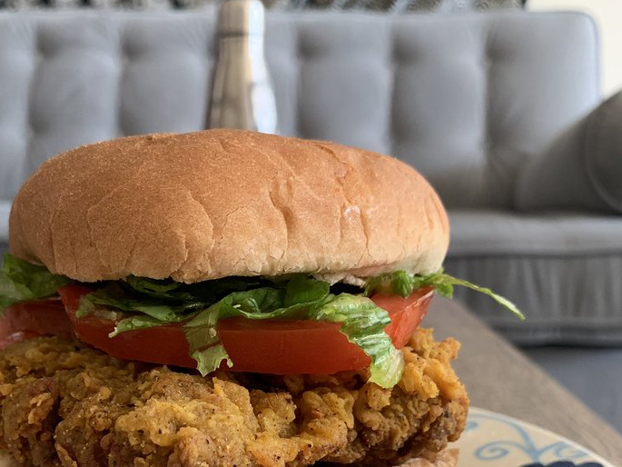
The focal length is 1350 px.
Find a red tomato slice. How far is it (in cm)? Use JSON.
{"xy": [251, 340], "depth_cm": 32.0}
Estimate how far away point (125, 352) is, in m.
0.332
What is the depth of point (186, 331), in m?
0.320
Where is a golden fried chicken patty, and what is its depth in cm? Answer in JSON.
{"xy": [206, 425], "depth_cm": 30.2}
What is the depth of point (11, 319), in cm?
38.0
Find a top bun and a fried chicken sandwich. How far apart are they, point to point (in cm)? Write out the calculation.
Top bun: at (225, 208), depth ≈ 31.5 cm
Fried chicken sandwich: at (220, 370), depth ≈ 32.6 cm
Gap in the image plane ≈ 3.7 cm
Depth gap = 32.6 - 31.5 = 1.1 cm
Total distance = √(gap in the image plane² + depth gap²) = √(3.7² + 1.1²) = 3.9 cm
